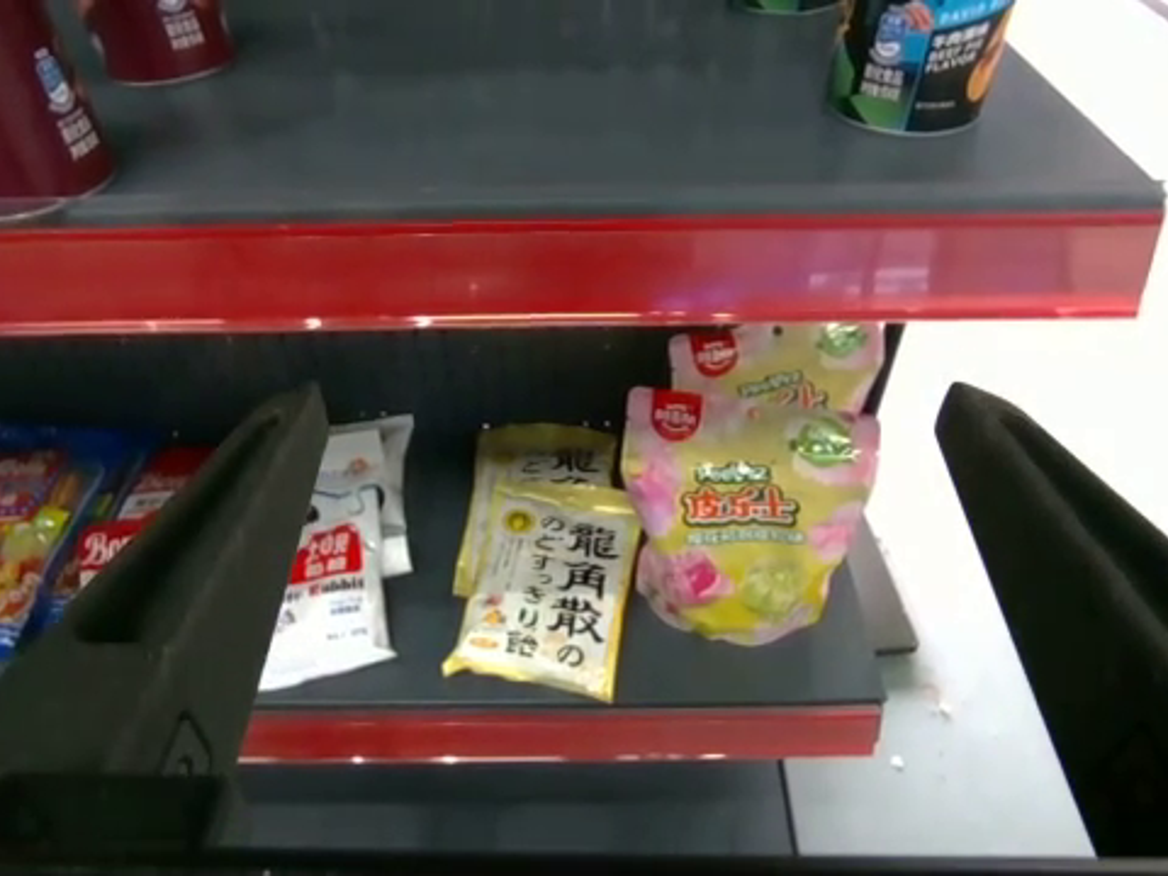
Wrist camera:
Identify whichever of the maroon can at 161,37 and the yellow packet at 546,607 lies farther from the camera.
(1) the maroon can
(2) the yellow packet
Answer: 2
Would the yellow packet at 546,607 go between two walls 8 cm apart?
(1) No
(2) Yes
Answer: 1
